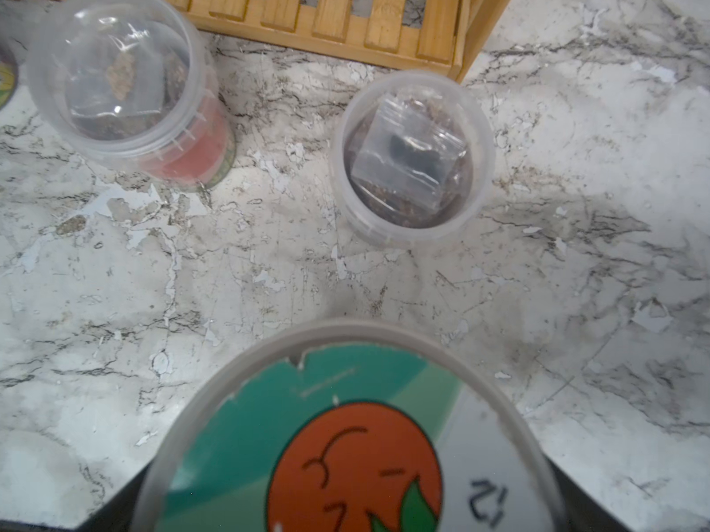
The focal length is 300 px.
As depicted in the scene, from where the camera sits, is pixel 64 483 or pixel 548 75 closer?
pixel 64 483

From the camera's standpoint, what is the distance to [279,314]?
0.576 feet

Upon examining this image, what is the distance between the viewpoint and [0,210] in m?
0.17

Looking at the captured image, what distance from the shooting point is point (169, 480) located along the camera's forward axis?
0.175 ft

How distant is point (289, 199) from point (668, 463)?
275 mm

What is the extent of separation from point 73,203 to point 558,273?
0.987ft

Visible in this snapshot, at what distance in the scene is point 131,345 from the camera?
16.6 cm

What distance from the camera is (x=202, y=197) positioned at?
0.582ft

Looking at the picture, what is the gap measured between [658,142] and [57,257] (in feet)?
1.27

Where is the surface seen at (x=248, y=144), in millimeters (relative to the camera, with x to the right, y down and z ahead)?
(-67, -71, 183)

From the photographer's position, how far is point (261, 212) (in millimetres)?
180

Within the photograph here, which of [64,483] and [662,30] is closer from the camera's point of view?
[64,483]

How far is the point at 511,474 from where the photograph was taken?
61 mm

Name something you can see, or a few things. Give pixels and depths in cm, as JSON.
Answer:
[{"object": "red-banded cup", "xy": [120, 87], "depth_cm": 11.8}]

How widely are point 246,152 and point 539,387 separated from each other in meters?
0.22

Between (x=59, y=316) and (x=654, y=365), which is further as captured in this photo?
(x=654, y=365)

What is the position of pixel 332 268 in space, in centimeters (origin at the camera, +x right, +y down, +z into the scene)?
(-1.4, 0.2, 18.1)

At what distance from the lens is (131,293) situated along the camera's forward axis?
0.17m
